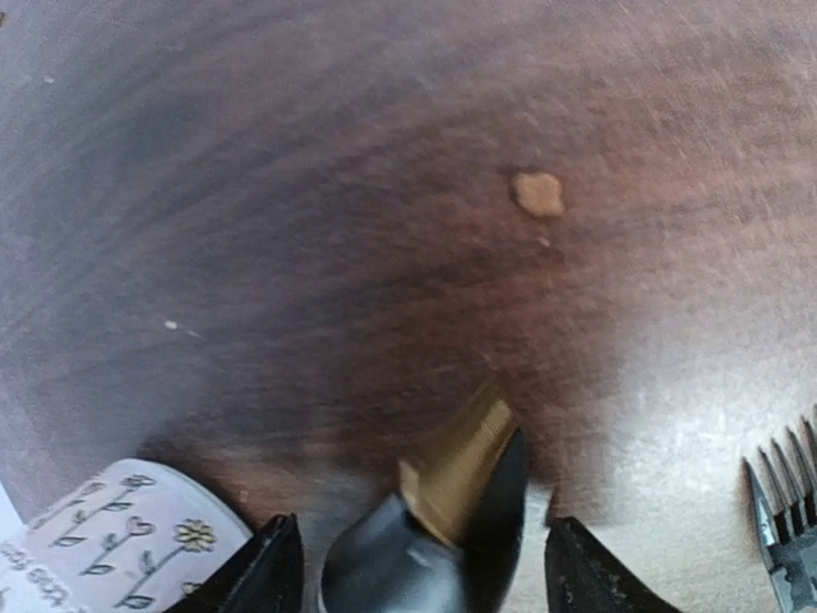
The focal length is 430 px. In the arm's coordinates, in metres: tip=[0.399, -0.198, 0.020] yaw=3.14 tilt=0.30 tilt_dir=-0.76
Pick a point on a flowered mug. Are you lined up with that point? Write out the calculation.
Flowered mug: at (132, 542)
Where the gripper would land: (424, 542)
Offset right in the picture: about -0.074 m
Offset up in the picture: about -0.005 m
Picture right, in the arm's axes = (cos(yaw), sin(yaw)) = (cos(3.14), sin(3.14)) = (-1.000, 0.002)
Picture up, in the arm's axes = (-sin(yaw), cos(yaw)) = (-0.002, -1.000)
Move = offset right * picture right + offset up * picture up = -0.074 * (-1.000, 0.002) + (-0.005) * (-0.002, -1.000) = (0.074, 0.005) m
Target = tip + move = (0.399, -0.198) + (0.074, 0.005) = (0.473, -0.193) m
Length of the move = sqrt(0.074^2 + 0.005^2) = 0.074 m
Lined up (within 0.02 m)? 0.074 >= 0.02, so no
